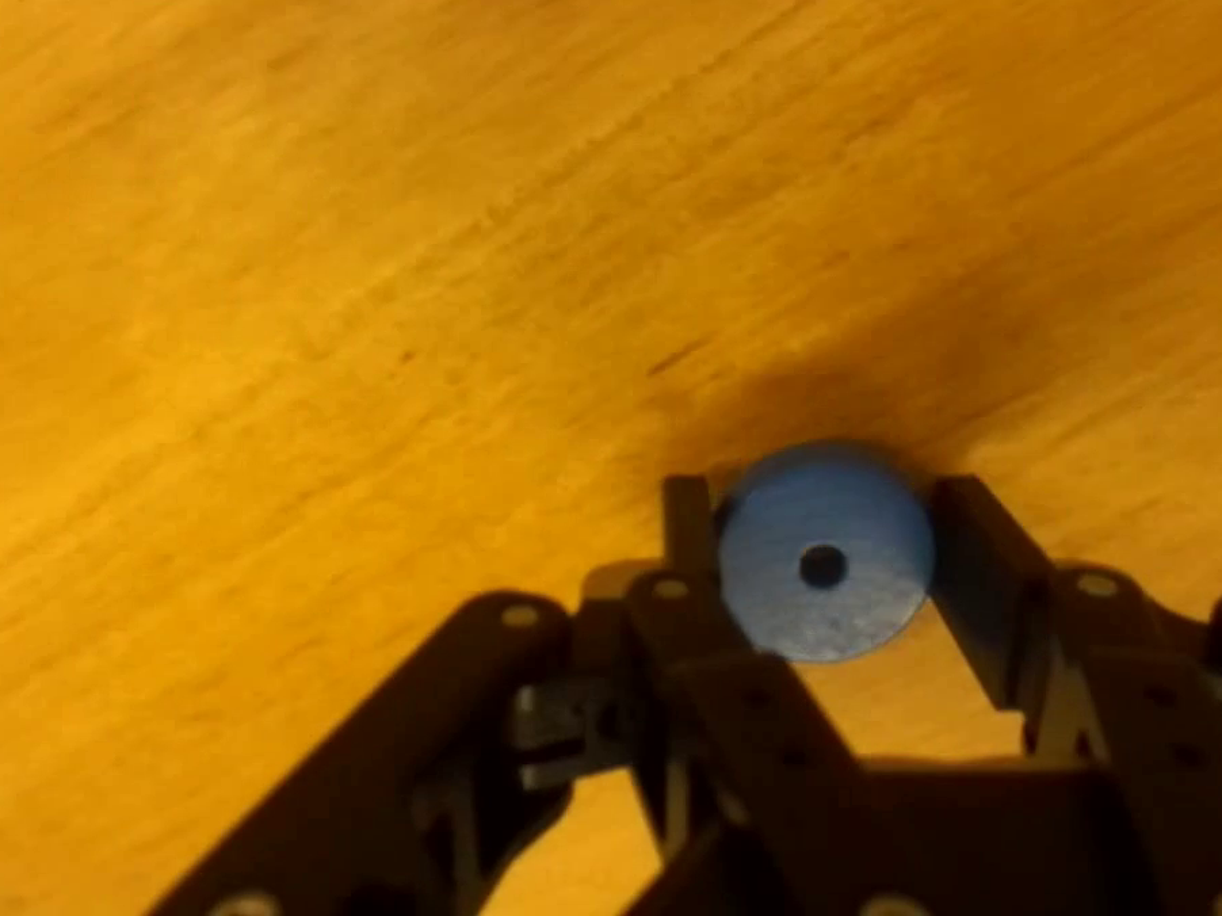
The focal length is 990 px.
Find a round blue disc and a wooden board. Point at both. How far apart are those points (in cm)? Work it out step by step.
Round blue disc: at (825, 525), depth ≈ 16.0 cm
Wooden board: at (332, 247), depth ≈ 17.3 cm
Gap across the image ≈ 9.6 cm
Depth gap = 17.3 − 16.0 = 1.3 cm
Total distance = √(gap across the image² + depth gap²) = √(9.6² + 1.3²) = 9.7 cm
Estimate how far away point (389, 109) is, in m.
0.17
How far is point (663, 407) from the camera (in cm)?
17.5
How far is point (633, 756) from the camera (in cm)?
12.2
